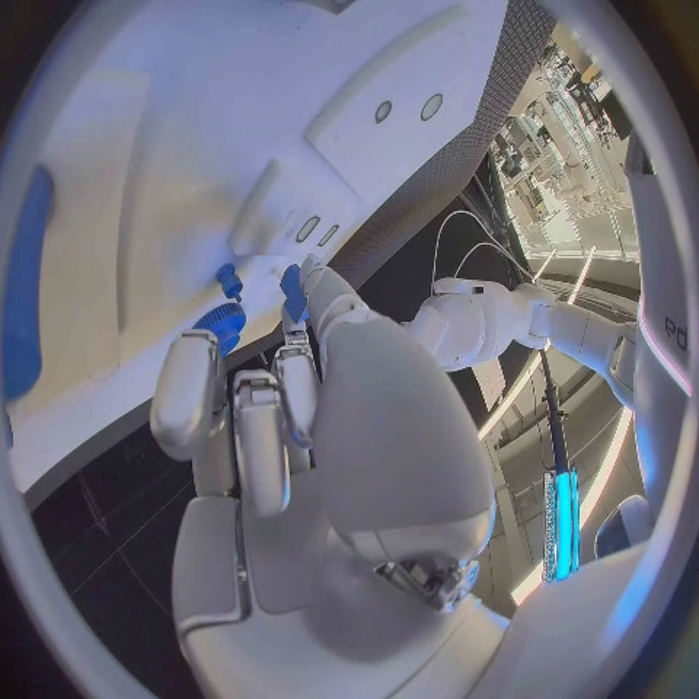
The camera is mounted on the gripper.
What is the true 3D distance from the point at (383, 147) to the point at (275, 140) in cm? Format: JSON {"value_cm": 8.4}
Estimate how far from the lens the point at (185, 249) is. Use cm. Format: JSON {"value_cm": 7.7}
From the camera, how far is the point at (249, 220) in cm? Format: JSON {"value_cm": 9.4}
Estimate how far from the lens the point at (275, 140) is. Use cm. Format: JSON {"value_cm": 6.8}
Estimate the camera's range to the point at (281, 248). Use cm. Format: JSON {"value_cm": 14.0}
In terms of depth, which comes first from the camera: the point at (497, 369) or the point at (207, 192)? Format: JSON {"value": "point at (207, 192)"}
Estimate the camera's range to the point at (383, 147). Use cm. Format: JSON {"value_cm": 11.1}
